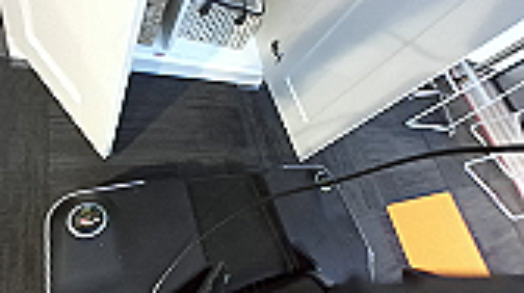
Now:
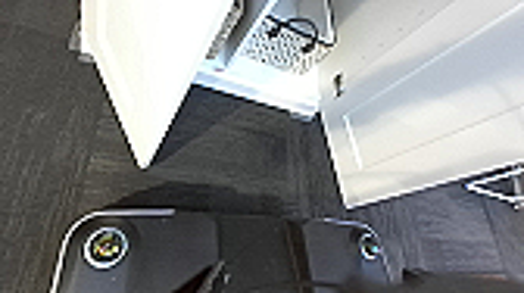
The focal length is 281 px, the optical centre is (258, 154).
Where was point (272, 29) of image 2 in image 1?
[202, 7]
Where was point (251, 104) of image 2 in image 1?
[197, 82]
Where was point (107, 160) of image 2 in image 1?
[67, 158]
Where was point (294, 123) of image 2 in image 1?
[243, 93]
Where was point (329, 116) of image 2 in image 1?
[272, 81]
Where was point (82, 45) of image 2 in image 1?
[11, 50]
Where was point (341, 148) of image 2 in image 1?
[288, 107]
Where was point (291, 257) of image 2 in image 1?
[259, 203]
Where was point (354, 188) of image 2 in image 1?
[304, 141]
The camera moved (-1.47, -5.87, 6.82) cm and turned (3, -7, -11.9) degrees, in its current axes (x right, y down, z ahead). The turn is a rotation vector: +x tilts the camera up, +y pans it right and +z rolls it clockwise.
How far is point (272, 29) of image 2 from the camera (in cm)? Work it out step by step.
Same point in image 1: (202, 7)
Lens distortion: small
Corrected for the turn = (202, 7) rotated by (-3, 7, 11.9) degrees = (266, 22)
Parallax in y = 22 - 29 = -7 px, too small to triangulate
Depth by eye ≈ 85.8 cm
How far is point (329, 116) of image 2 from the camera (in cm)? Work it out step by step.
Same point in image 1: (272, 81)
Lens distortion: small
Corrected for the turn = (272, 81) rotated by (-3, 7, 11.9) degrees = (320, 103)
Parallax in y = 103 - 116 = -13 px
Pixels from centre = 103 - 154 = -51 px
Depth = (focal length · move down - pixels from centre · move ahead) / parallax = (281 · (-5.87) - (-51) · 6.82) / (-13) = (-1649.47 - (-347.82)) / (-13) = -1301.65 / (-13) = 100.1 cm
